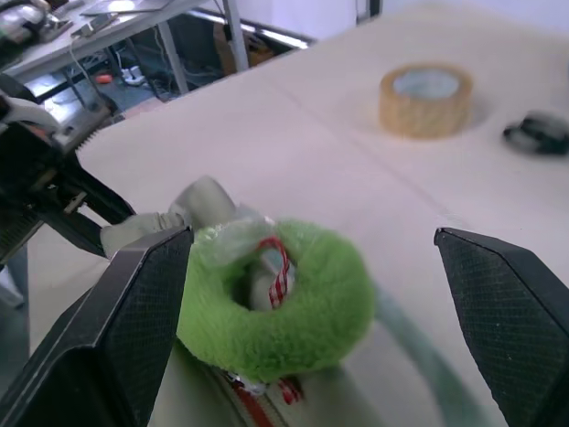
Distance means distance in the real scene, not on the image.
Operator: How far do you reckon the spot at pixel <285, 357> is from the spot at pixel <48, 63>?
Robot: roughly 110.0 centimetres
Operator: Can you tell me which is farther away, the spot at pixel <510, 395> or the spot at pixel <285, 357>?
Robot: the spot at pixel <285, 357>
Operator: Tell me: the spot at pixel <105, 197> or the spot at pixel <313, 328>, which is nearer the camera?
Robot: the spot at pixel <313, 328>
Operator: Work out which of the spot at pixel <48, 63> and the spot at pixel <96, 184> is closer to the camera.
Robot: the spot at pixel <96, 184>
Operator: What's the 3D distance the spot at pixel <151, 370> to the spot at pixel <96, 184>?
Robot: roughly 17.5 centimetres
